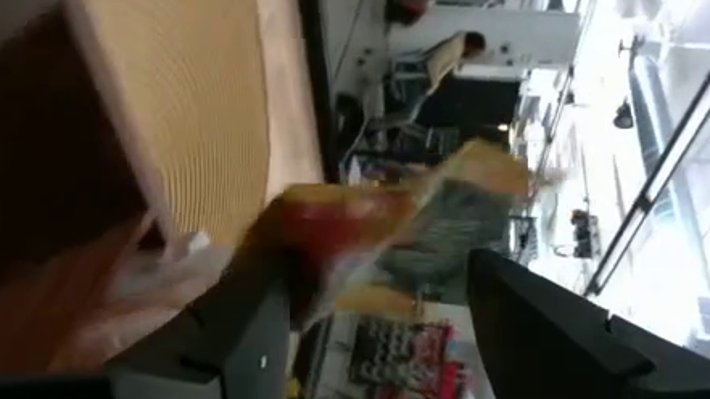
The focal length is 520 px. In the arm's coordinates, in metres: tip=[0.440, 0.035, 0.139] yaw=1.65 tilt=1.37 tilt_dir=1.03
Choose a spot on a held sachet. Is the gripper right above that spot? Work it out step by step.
Held sachet: at (382, 232)
Spot straight below the gripper: (387, 269)
Offset right in the picture ≈ 0.001 m
Offset up in the picture ≈ 0.013 m
Picture right, in the arm's axes = (cos(yaw), sin(yaw)) = (cos(1.65), sin(1.65)) = (-0.079, 0.997)
Picture up, in the arm's axes = (-sin(yaw), cos(yaw)) = (-0.997, -0.079)
Move = offset right × picture right + offset up × picture up = 0.001 × (-0.079, 0.997) + 0.013 × (-0.997, -0.079) = (-0.013, 0.000) m
Goal = tip + move = (0.440, 0.035) + (-0.013, 0.000) = (0.427, 0.035) m
Length of the move = √((-0.013)² + 0.000²) = 0.013 m
Lined up (within 0.02 m)? 0.013 < 0.02, so yes
